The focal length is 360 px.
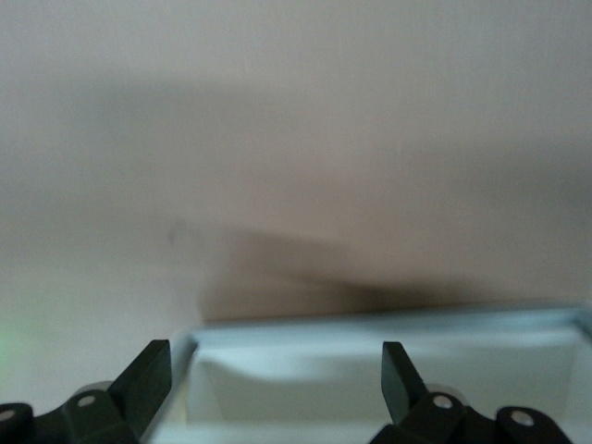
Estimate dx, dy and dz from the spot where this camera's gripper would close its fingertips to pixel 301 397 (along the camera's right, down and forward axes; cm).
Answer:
(1.2, 6.3, 9.6)

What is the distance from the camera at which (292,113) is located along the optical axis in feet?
0.664

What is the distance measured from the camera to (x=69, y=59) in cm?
20.8

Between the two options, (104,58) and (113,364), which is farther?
(113,364)

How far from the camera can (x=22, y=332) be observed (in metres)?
0.313

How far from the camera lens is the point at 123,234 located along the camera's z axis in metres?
0.253

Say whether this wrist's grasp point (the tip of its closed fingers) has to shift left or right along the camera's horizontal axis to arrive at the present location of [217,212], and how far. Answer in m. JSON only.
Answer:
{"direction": "left", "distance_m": 0.043}

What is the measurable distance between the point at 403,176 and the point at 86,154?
0.201 m

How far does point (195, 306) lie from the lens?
0.272 meters

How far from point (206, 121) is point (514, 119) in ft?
0.558

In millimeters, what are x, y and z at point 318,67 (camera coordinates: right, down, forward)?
(11, -84, 191)

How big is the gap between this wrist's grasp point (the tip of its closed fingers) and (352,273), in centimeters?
9.4

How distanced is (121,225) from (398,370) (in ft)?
0.685

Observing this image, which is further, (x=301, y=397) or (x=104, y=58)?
(x=301, y=397)

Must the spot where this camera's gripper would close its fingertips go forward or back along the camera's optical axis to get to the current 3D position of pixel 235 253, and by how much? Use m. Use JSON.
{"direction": "forward", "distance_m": 0.082}

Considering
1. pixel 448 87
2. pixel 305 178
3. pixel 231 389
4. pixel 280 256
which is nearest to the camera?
pixel 448 87

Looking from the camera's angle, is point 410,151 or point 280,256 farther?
point 280,256

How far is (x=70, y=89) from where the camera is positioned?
0.705 ft

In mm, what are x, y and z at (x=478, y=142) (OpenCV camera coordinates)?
(98, -46, 195)

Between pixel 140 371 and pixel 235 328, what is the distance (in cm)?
14.8

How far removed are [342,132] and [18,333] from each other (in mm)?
328

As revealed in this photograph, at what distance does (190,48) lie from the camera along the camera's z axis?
0.196m

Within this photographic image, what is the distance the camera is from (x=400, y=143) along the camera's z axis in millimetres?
201

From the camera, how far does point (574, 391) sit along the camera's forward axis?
0.711 feet

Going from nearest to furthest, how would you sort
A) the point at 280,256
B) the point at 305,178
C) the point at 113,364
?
1. the point at 305,178
2. the point at 280,256
3. the point at 113,364

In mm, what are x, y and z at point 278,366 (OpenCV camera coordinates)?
(-14, 100, 253)

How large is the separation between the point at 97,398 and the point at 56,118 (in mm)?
191
